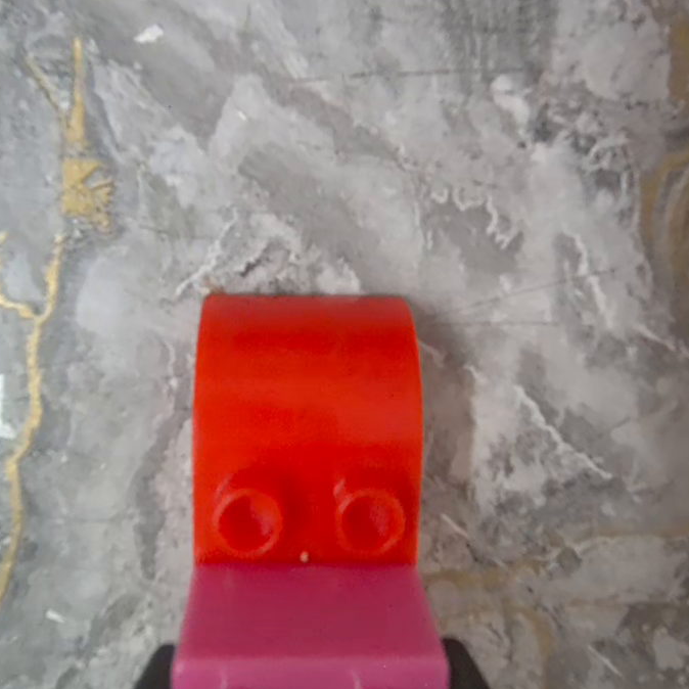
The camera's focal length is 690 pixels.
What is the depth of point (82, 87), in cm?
10.2
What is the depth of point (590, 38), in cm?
10.4
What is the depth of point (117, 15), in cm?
10.0
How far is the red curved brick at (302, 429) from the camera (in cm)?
9.0
